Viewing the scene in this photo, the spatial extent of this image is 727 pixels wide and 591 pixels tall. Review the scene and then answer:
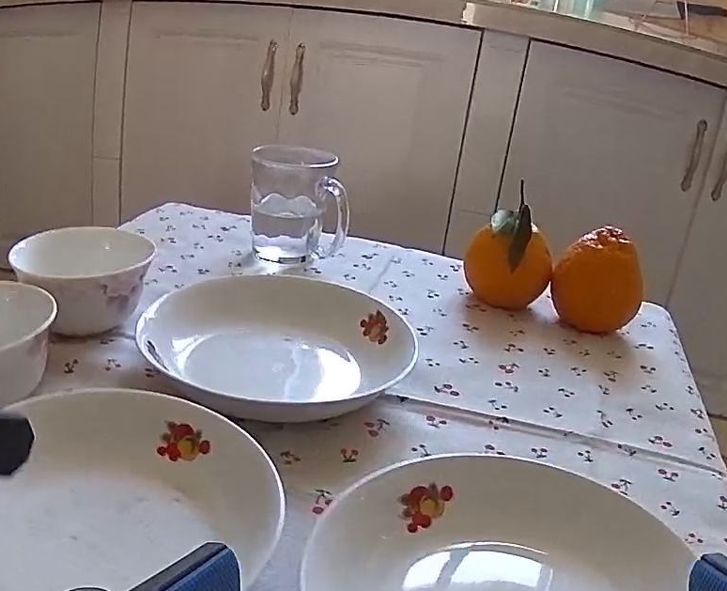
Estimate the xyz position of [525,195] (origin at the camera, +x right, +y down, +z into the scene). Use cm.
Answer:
(30.6, -19.6, 131.7)

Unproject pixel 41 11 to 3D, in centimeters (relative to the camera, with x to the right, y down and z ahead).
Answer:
(-75.8, -67.2, 141.4)

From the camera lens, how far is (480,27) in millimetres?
1226

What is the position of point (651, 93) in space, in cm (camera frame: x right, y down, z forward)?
(51.5, -38.9, 118.4)

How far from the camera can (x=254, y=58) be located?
1.35 metres

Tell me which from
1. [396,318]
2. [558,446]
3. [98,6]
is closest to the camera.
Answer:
[558,446]

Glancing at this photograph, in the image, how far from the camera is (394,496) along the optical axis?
12.59 inches

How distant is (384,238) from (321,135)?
24.4 cm

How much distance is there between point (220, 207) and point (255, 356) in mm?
1058

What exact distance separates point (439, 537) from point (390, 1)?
3.660 ft

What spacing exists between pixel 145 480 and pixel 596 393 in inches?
12.76

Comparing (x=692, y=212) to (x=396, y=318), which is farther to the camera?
(x=692, y=212)

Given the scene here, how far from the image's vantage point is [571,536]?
12.45 inches

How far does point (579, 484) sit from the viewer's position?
0.33m

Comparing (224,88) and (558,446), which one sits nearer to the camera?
(558,446)

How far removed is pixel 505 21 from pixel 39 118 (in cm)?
107.2

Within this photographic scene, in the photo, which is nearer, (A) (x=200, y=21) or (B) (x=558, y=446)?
(B) (x=558, y=446)

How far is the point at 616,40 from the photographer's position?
3.731ft

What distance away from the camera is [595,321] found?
57.9 centimetres

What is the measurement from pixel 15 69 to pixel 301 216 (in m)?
1.27

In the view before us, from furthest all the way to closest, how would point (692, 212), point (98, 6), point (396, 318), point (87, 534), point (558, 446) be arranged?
point (98, 6) > point (692, 212) > point (396, 318) > point (558, 446) > point (87, 534)

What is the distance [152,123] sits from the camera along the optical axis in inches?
57.28

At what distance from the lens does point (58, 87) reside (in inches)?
58.09
